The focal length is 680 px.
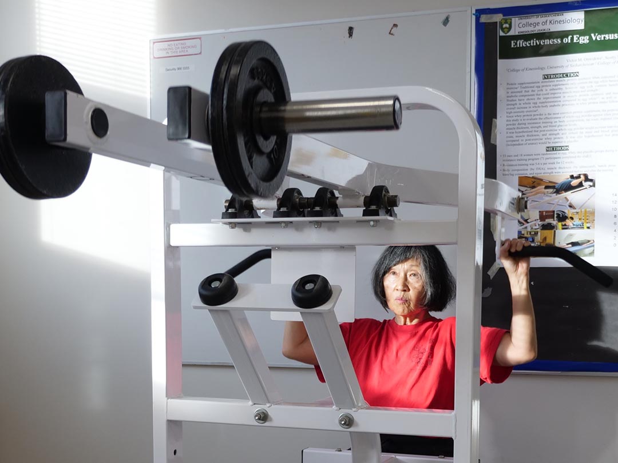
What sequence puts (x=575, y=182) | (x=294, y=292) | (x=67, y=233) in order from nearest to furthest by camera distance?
(x=294, y=292) < (x=575, y=182) < (x=67, y=233)

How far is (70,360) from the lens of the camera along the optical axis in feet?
9.07

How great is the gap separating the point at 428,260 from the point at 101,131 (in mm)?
1462

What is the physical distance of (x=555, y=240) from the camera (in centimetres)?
225

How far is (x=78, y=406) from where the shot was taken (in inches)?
109

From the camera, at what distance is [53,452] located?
111 inches

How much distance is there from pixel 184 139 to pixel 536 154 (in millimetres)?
1821

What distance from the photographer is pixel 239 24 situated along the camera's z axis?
2586 millimetres

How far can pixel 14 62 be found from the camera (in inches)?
27.9

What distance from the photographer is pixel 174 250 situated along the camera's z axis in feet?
4.37

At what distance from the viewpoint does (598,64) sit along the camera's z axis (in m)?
2.22

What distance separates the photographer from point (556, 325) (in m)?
2.25

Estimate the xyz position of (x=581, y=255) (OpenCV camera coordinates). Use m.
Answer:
(0.89, 0.08, 2.23)

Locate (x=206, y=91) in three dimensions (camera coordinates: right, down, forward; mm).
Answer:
(-389, -535, 2594)

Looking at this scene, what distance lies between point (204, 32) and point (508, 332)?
5.19 feet

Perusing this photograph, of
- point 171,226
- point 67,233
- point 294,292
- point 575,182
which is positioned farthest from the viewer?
point 67,233

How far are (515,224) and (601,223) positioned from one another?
0.89ft

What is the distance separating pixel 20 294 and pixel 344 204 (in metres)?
2.03

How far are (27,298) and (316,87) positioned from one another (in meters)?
1.48

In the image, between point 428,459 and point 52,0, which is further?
point 52,0

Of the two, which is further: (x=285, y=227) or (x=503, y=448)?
(x=503, y=448)

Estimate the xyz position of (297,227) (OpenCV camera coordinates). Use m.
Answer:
(-0.02, -0.01, 1.25)

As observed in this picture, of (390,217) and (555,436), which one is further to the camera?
(555,436)
